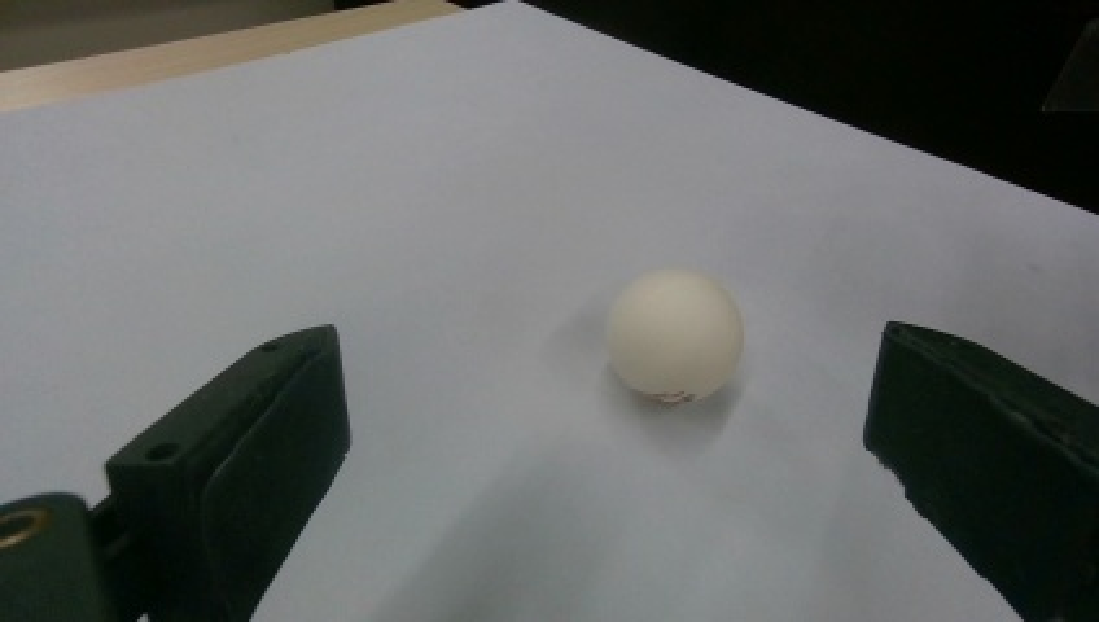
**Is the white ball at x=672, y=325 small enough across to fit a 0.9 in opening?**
No

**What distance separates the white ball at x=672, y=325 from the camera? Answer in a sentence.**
The white ball at x=672, y=325 lies at roughly 15.3 cm from the camera.

